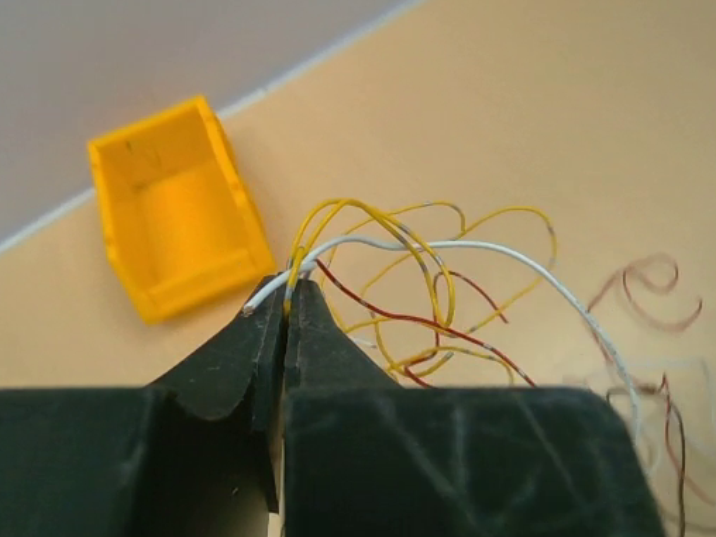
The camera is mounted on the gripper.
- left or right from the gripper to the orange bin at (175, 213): Left
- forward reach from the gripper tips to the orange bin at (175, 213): 10.9 inches
